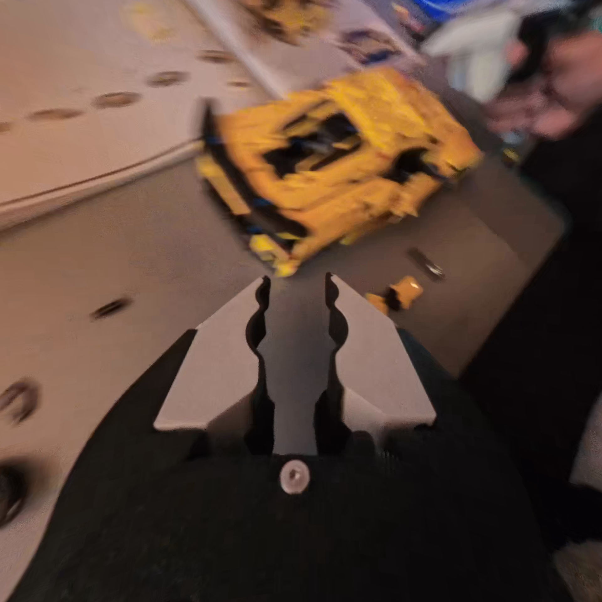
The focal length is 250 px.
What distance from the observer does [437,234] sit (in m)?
0.255

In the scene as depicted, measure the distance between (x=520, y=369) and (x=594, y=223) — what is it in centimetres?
23.4

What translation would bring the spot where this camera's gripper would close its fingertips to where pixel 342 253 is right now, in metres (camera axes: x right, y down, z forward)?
(0.036, -0.027, 0.066)

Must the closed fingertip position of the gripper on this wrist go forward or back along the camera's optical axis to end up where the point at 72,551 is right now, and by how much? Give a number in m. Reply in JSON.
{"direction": "back", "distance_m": 0.109}

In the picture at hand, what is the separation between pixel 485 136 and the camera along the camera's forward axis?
331 mm

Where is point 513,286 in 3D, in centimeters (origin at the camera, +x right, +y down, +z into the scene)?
(21.8, -1.5, 26.0)

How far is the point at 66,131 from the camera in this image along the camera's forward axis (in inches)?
7.19

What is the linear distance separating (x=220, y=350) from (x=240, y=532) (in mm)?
50

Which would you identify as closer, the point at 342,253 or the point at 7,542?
the point at 7,542

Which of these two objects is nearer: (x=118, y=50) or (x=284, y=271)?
(x=284, y=271)

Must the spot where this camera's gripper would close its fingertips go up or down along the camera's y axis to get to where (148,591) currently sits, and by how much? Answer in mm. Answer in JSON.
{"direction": "down", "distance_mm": 57}

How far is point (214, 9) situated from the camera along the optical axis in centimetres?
24.2

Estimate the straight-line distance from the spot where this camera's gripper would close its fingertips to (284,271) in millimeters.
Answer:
29

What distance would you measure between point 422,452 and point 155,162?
0.788 ft

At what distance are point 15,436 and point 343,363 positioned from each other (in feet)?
0.581

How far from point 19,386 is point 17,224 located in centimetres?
10.1

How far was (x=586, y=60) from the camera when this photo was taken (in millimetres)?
212

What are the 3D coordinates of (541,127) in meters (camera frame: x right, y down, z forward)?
(0.252, -0.182, 0.265)

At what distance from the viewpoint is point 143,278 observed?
0.171 m

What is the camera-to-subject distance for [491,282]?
0.254m

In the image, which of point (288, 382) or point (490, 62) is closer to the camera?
point (288, 382)

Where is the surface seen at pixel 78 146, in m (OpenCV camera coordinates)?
(-0.160, -0.111, 0.181)

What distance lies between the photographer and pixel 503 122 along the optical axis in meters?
0.278

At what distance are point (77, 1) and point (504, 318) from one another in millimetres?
471

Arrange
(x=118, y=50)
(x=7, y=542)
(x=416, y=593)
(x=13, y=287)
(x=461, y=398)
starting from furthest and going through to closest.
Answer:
(x=118, y=50)
(x=13, y=287)
(x=7, y=542)
(x=461, y=398)
(x=416, y=593)

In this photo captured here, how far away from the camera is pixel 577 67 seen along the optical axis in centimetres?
21.6

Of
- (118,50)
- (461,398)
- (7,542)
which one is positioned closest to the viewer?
(461,398)
